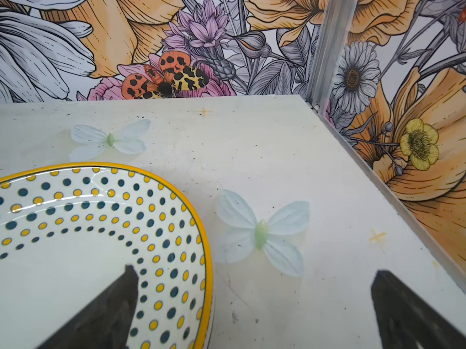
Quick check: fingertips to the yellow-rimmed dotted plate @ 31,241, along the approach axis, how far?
I'd say 7.2 centimeters.
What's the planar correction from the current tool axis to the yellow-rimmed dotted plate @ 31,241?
You'd move 17.7 centimeters to the left and 5.8 centimeters down.
